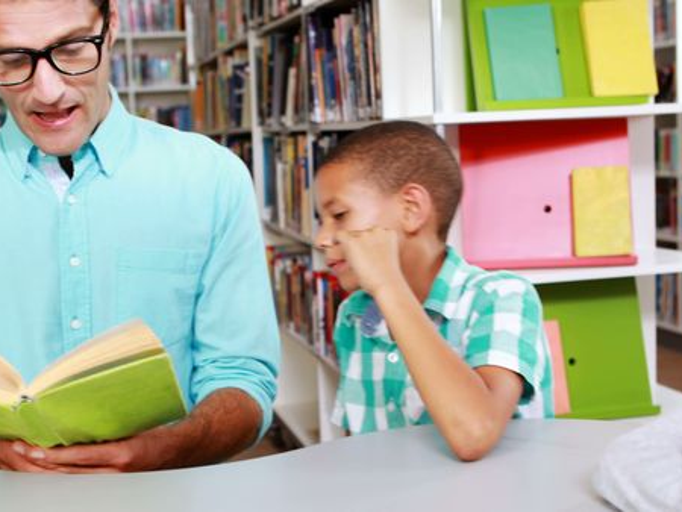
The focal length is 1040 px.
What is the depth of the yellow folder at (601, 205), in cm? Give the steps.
Edges: (600, 166), (603, 257)
Actual size ≈ 19.6 cm
Size in pixels = √((603 - 600)² + (257 - 166)²) = 91 px
Depth = focal length · actual size / size in pixels = 1040 · 19.6 / 91 = 224.0 cm
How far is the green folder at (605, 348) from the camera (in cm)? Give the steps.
Edges: (587, 281), (608, 419)
Actual size ≈ 30.8 cm
Size in pixels = √((608 - 587)² + (419 - 281)²) = 140 px
Depth = focal length · actual size / size in pixels = 1040 · 30.8 / 140 = 228.8 cm
